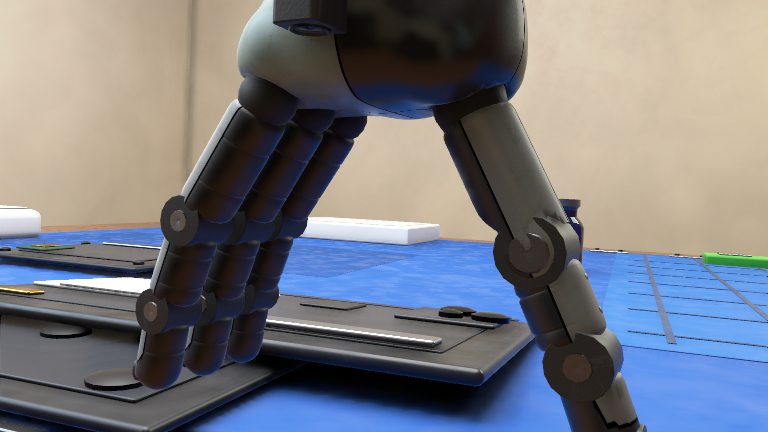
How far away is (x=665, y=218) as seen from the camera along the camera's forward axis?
2.243 metres

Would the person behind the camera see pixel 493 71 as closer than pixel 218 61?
Yes

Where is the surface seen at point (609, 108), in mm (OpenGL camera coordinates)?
(803, 383, -2302)

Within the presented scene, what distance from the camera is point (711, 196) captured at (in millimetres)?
2191

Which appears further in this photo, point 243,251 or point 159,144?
point 159,144

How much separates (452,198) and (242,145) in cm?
232.7

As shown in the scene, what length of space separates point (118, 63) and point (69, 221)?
2.133 ft

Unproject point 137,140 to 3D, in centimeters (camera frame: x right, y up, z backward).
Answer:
(-100.9, 30.9, -264.8)

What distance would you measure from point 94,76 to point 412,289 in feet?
6.513

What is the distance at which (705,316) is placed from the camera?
0.780 meters

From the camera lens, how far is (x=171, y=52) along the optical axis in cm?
281.1

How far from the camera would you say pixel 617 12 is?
228.7 cm

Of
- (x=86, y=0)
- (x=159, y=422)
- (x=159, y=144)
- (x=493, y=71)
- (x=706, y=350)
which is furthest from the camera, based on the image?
(x=159, y=144)

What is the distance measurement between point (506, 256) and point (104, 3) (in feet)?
8.655

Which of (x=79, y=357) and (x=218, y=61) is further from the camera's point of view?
(x=218, y=61)

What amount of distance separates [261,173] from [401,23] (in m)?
0.079

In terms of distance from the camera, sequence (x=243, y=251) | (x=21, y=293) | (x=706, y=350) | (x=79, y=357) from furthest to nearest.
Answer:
(x=706, y=350) > (x=21, y=293) > (x=79, y=357) > (x=243, y=251)

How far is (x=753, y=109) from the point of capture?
7.029 ft

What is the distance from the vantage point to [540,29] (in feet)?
7.815

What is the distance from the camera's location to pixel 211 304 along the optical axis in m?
0.240

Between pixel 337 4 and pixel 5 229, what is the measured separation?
4.600 feet

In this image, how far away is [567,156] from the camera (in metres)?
2.355

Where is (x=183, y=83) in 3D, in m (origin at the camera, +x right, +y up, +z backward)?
(-0.898, 0.594, -2.897)
